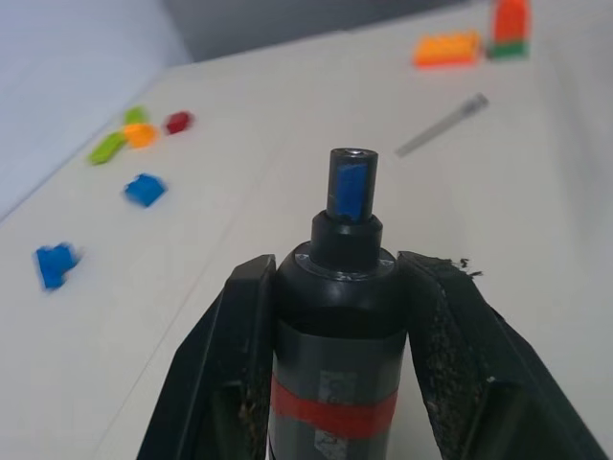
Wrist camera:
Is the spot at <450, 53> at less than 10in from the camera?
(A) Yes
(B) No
(B) No

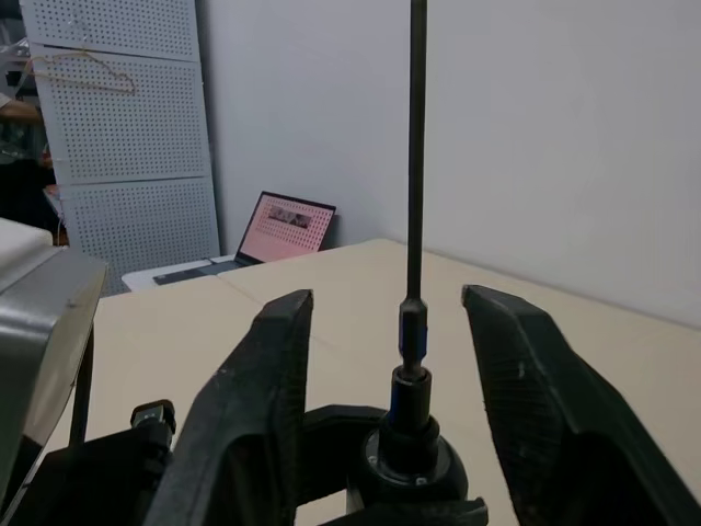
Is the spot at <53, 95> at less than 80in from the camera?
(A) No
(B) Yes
(B) Yes

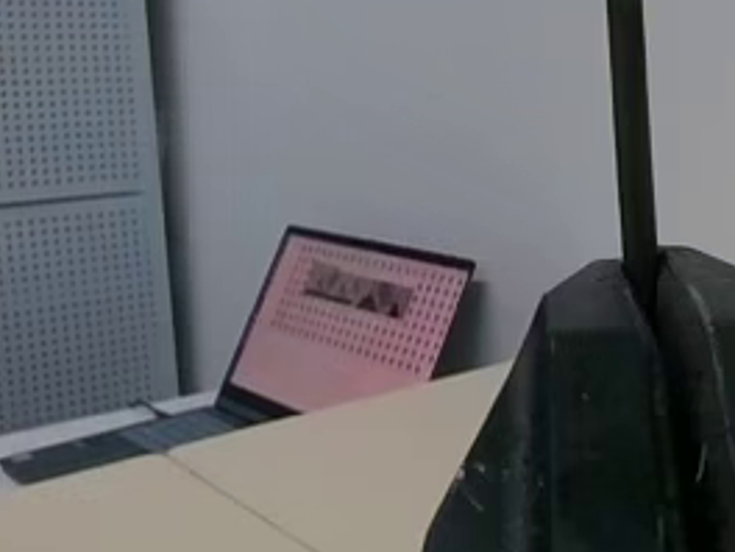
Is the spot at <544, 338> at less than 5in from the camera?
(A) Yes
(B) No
(A) Yes

